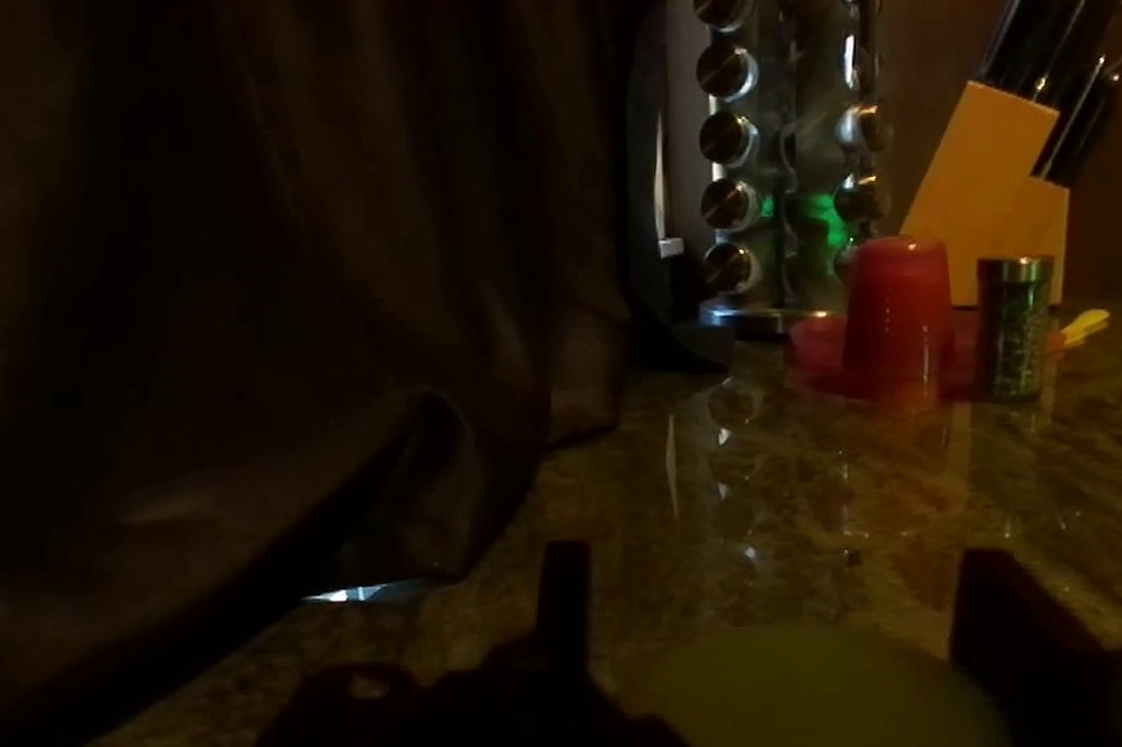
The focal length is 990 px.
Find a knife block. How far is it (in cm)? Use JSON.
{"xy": [987, 207], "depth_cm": 96.6}
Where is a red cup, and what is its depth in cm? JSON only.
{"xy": [896, 301], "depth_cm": 64.9}
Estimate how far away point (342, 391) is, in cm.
44.0
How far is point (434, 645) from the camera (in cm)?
35.9
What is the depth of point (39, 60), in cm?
38.7
